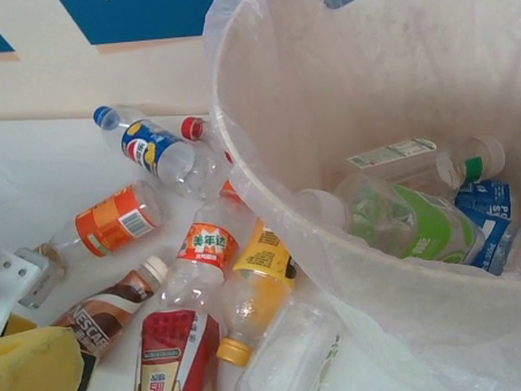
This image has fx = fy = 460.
<question>Moving a pointer leftward across the image, is the green-labelled bottle seen at (415, 227) reached after the red-and-gold bottle seen at (166, 386)?</question>
<answer>No</answer>
<question>Suppose the image is mirrored across its vertical midline. Is the red-and-gold bottle seen at (166, 386) then left or right of centre?</question>
<answer>Right</answer>
<question>If y grows downward from the top of the photo, does the green-labelled bottle seen at (415, 227) have a bigger y than the red-and-gold bottle seen at (166, 386)?</question>
<answer>No</answer>
<question>Swiping the green-labelled bottle seen at (415, 227) toward the gripper: left or right, from the camera's view?</question>
<answer>Left</answer>
<question>A graduated filter darkens the photo progressively toward its bottom edge. Which of the green-labelled bottle seen at (415, 227) or the red-and-gold bottle seen at (166, 386) gets darkened more?</question>
<answer>The red-and-gold bottle</answer>
